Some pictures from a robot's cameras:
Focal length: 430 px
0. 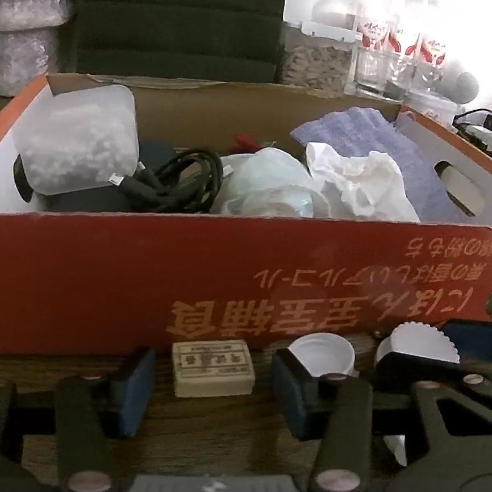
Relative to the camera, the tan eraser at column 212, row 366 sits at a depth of 16.2cm.
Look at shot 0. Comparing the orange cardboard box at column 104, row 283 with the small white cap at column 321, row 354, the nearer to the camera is the orange cardboard box.
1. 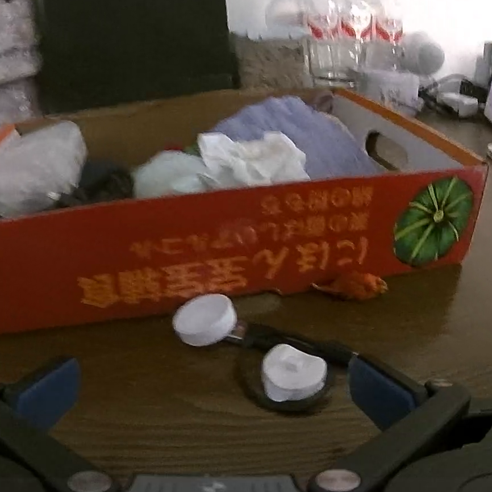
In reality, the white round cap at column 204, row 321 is 3.1cm wide.
